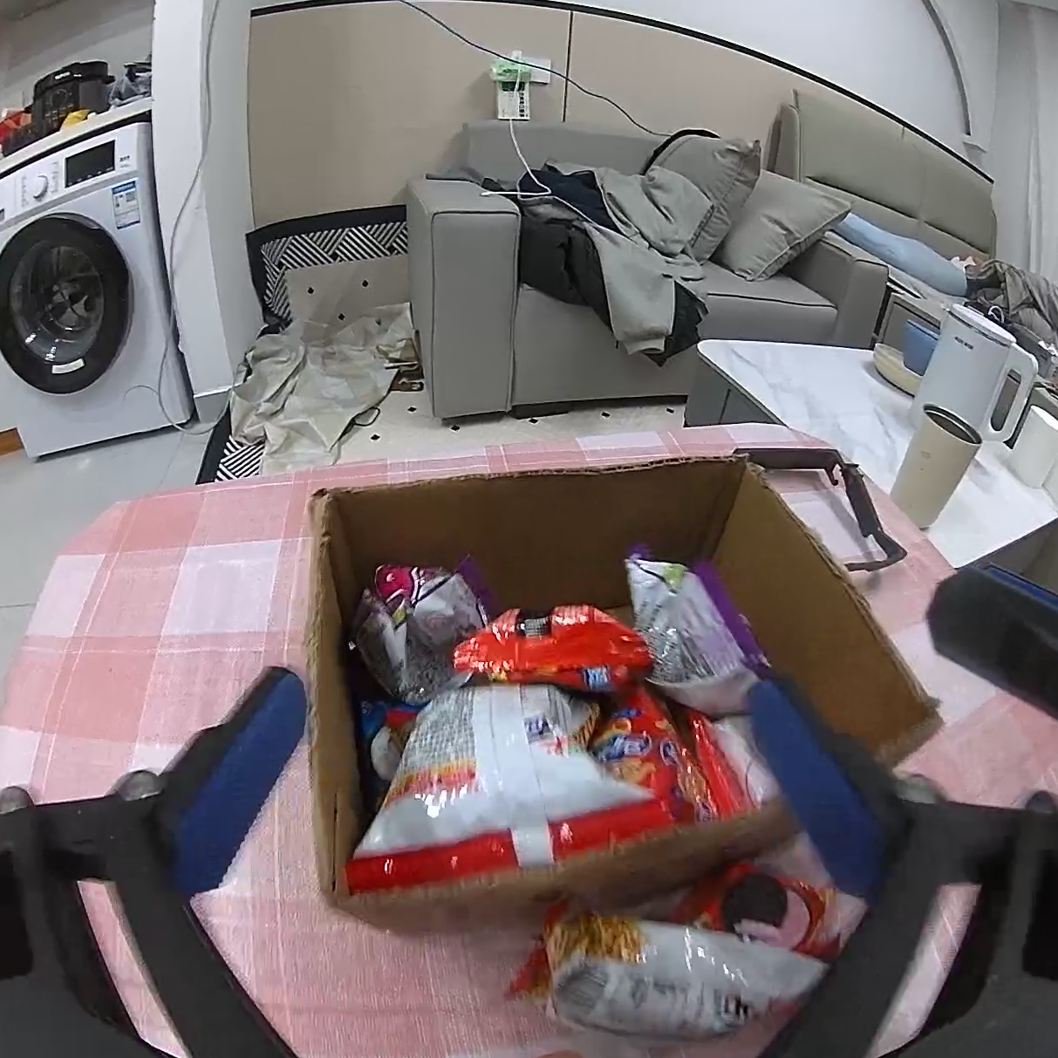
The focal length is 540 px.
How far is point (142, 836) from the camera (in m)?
0.051
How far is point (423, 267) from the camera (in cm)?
155.4
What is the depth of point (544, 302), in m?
1.609
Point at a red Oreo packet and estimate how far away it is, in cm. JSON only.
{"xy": [584, 649], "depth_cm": 22.7}
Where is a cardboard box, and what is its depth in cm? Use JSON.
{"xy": [550, 539], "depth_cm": 30.7}
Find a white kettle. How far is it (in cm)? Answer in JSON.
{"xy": [977, 354], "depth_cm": 76.4}
